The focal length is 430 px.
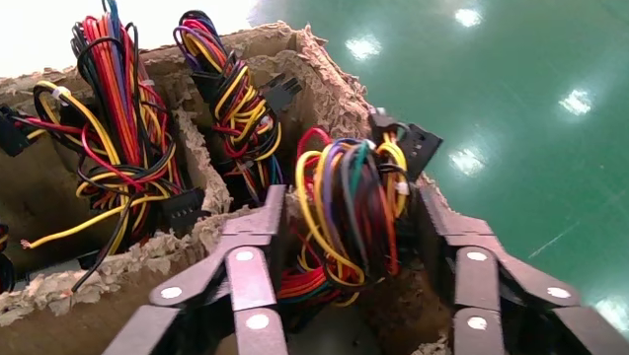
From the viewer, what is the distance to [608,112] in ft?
5.245

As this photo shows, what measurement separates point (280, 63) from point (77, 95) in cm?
10.9

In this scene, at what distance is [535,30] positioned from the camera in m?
1.910

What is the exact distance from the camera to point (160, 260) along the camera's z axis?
7.47 inches

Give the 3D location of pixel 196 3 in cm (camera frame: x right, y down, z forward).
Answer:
(-18.3, -26.9, 67.6)

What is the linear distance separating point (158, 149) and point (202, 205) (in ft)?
0.125

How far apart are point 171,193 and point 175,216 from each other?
1.3cm

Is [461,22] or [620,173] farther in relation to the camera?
[461,22]

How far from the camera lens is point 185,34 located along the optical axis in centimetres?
21.5

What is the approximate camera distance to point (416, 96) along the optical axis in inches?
63.15

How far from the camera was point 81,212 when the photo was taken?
0.880 feet

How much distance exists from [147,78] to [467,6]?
2075 millimetres

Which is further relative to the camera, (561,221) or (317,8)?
(317,8)

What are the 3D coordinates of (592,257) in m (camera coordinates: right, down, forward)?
(0.806, 0.233, 1.213)

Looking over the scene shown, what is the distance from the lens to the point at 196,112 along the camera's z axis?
9.54 inches

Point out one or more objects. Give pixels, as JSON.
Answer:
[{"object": "power supply", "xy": [326, 345]}]

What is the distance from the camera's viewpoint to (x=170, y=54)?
23.2cm

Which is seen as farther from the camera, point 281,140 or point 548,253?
point 548,253
